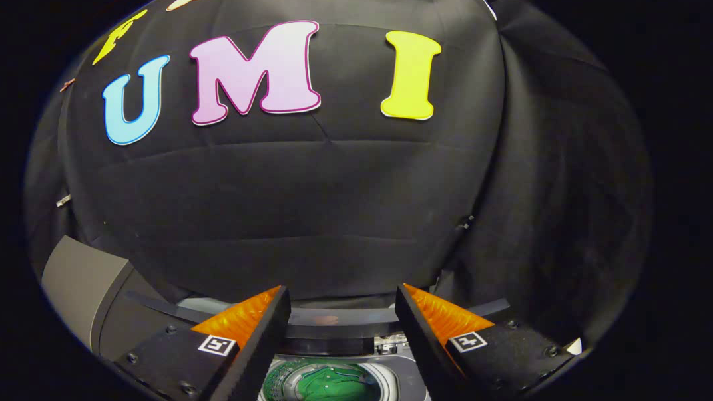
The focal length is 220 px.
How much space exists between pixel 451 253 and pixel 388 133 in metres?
0.641

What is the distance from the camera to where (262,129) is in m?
0.496

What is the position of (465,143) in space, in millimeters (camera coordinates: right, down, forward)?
(359, -214, 632)

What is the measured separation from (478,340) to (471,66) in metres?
0.774

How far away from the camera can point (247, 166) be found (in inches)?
20.97

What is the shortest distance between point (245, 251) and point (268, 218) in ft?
0.583

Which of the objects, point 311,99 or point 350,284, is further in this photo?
point 350,284

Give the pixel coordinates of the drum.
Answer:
(274, 385)

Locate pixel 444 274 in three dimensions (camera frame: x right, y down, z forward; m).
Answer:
(0.428, 0.405, 0.935)

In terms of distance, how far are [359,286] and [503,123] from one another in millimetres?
918

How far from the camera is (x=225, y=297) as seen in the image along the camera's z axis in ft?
2.455

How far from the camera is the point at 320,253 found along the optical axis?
2.353ft

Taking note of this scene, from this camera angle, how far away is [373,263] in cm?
78.6

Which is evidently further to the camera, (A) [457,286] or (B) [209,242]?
(A) [457,286]

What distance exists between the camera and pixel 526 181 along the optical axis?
563 millimetres

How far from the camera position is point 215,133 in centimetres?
46.9

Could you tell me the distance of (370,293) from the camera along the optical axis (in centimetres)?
88.2

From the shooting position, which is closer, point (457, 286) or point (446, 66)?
point (446, 66)
